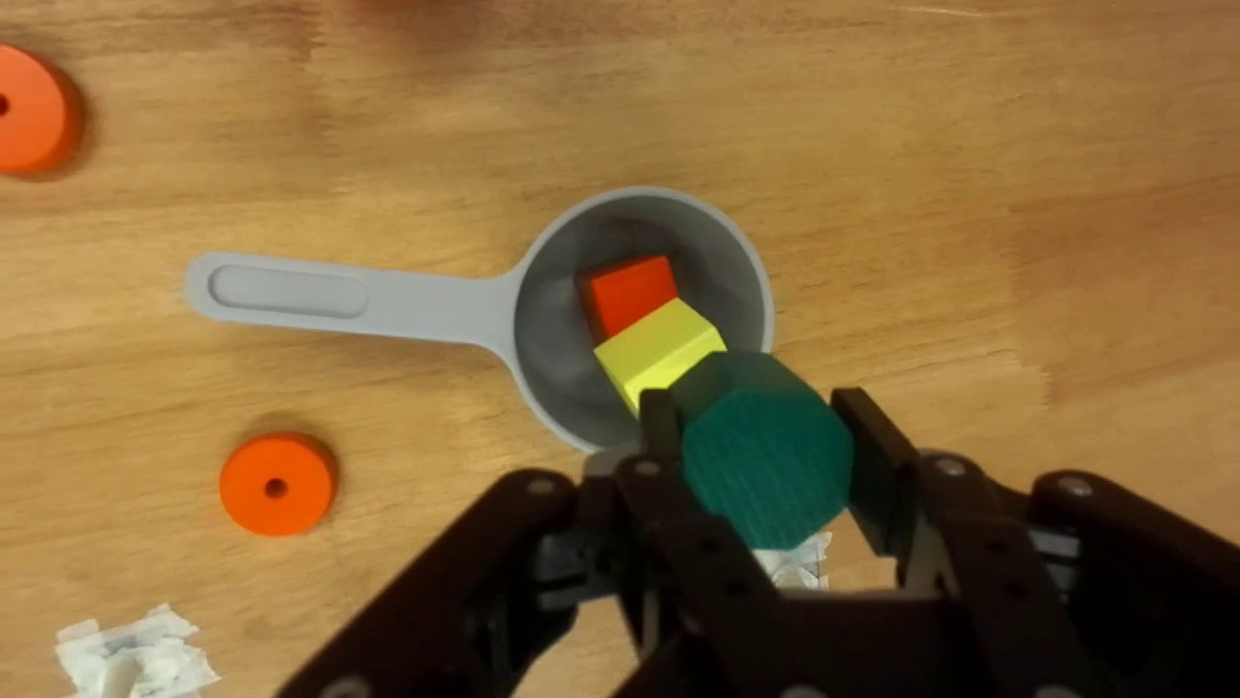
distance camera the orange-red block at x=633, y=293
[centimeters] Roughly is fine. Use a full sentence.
In camera coordinates, the orange-red block at x=633, y=293 has a depth of 24cm.

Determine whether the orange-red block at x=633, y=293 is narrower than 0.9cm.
No.

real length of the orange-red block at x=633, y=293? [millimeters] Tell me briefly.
Tip to tip, the orange-red block at x=633, y=293 measures about 31mm.

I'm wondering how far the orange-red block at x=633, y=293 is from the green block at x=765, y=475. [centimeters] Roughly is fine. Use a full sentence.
The straight-line distance between the green block at x=765, y=475 and the orange-red block at x=633, y=293 is 10cm.

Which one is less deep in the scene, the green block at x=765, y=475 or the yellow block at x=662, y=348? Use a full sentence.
Checking the green block at x=765, y=475 against the yellow block at x=662, y=348, the one with less depth is the green block.

